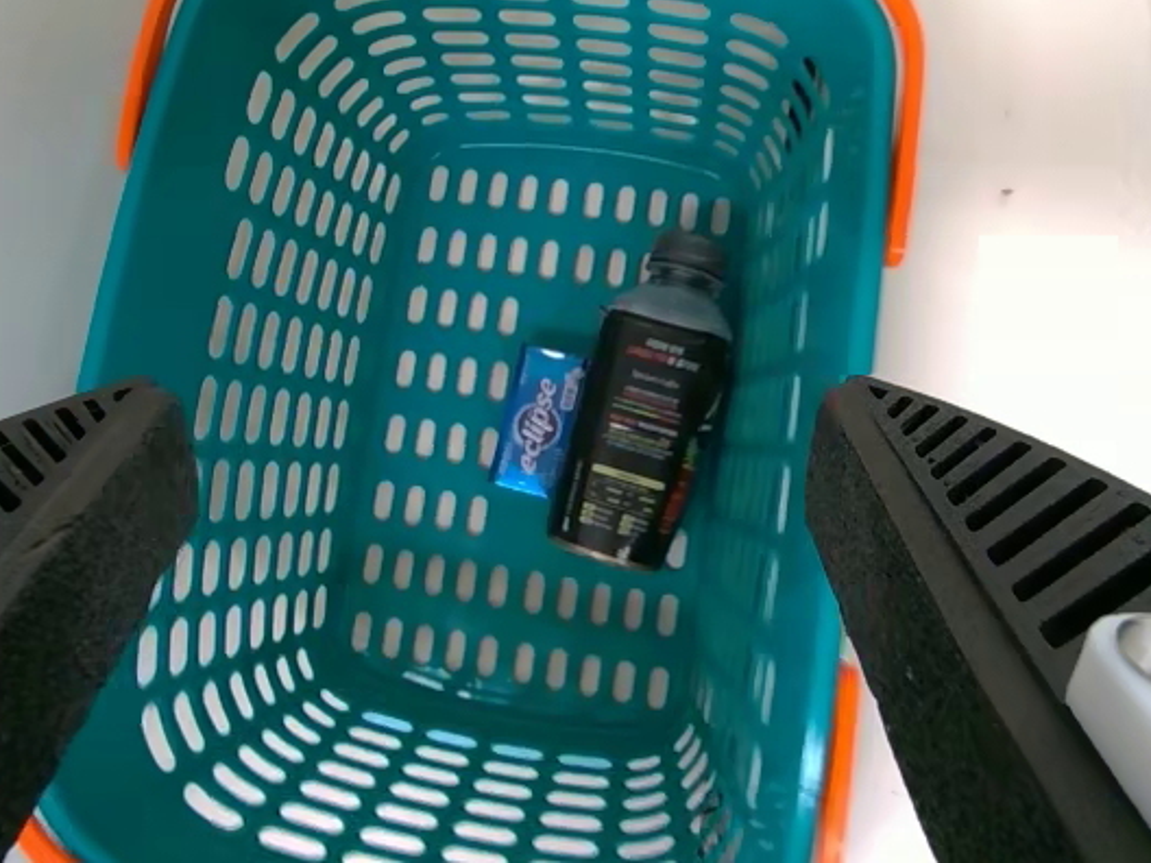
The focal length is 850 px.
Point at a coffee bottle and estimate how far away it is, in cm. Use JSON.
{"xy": [635, 432], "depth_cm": 39.8}
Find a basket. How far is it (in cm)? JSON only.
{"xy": [859, 166], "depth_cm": 27.7}
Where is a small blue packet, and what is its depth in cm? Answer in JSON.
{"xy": [537, 417], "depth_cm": 44.7}
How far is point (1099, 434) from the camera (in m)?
0.31
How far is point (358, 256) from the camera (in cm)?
44.8
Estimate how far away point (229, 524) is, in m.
0.37
